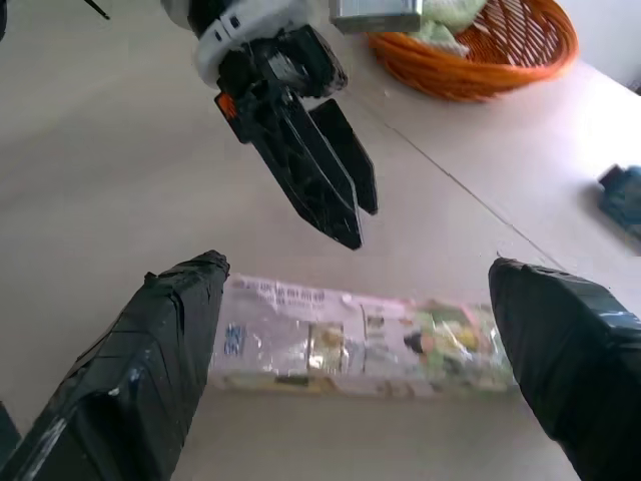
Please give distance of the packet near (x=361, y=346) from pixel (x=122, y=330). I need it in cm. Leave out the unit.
17.4

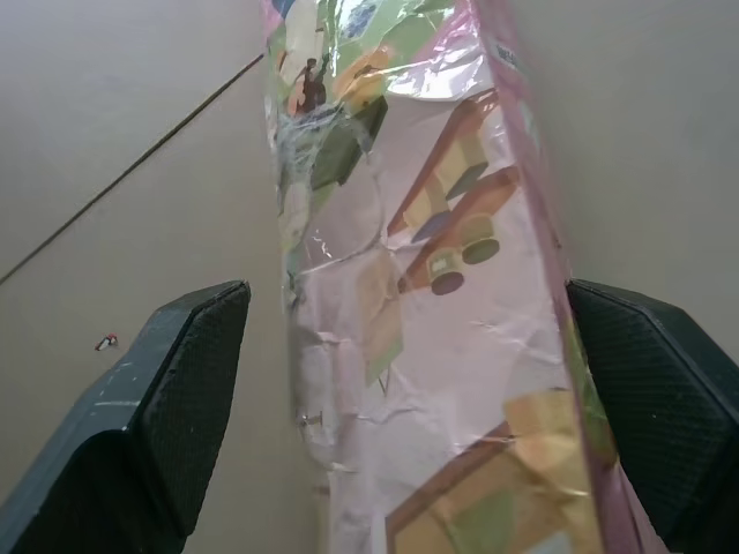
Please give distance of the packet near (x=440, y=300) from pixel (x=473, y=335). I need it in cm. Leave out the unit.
0.9

